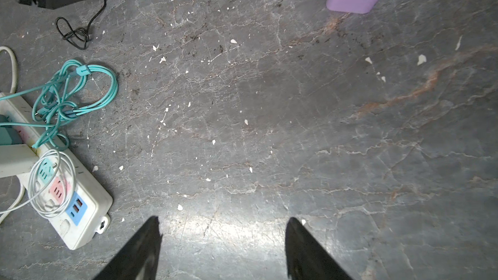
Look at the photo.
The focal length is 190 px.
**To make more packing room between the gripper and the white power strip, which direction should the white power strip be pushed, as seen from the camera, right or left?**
left

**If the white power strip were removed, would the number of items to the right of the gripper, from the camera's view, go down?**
no

